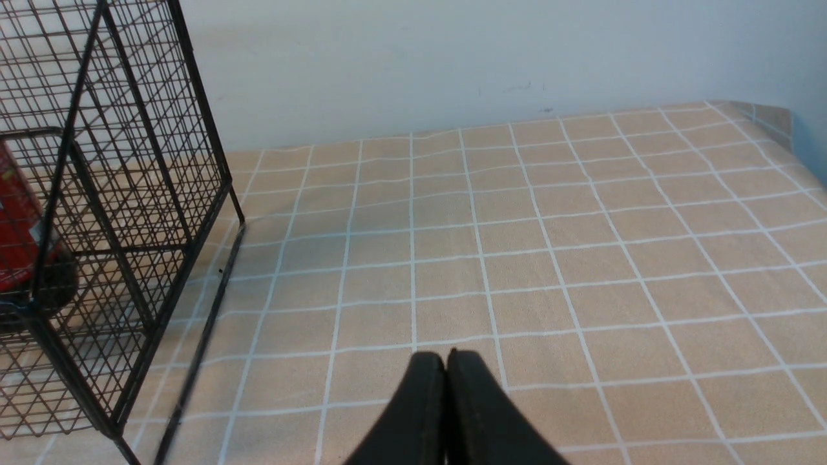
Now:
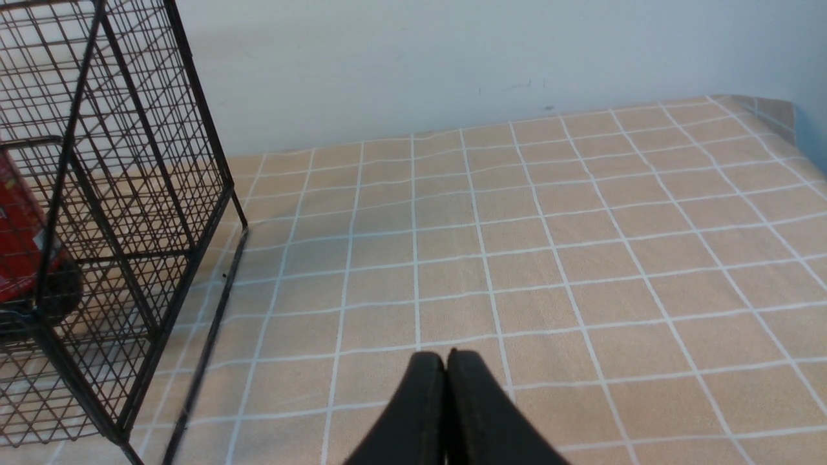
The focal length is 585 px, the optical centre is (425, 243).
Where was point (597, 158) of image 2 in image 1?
[595, 161]
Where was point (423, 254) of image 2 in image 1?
[420, 254]
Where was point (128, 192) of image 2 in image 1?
[126, 185]
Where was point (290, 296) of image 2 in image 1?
[286, 293]
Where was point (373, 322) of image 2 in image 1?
[369, 320]
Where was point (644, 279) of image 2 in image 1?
[640, 282]
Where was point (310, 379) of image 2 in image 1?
[305, 376]
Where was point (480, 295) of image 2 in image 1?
[476, 295]
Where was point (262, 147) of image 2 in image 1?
[261, 143]
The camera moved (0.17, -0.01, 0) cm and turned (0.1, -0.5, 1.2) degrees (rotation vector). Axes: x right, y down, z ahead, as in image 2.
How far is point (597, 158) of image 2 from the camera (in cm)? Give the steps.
In image 1: (595, 161)
Lens distortion: small
With the camera's turn undone = (595, 161) rotated by (-0.1, 0.5, -1.2) degrees = (599, 158)
Shift in x = 599 − 597 = 2 px, too small to triangulate
Estimated depth ≈ 50.9 cm
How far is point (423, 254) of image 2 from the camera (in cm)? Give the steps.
In image 1: (420, 254)
Lens distortion: small
With the camera's turn undone = (420, 254) rotated by (-0.1, 0.5, -1.2) degrees = (425, 255)
Shift in x = 425 − 423 = 2 px, too small to triangulate
Estimated depth ≈ 43.2 cm
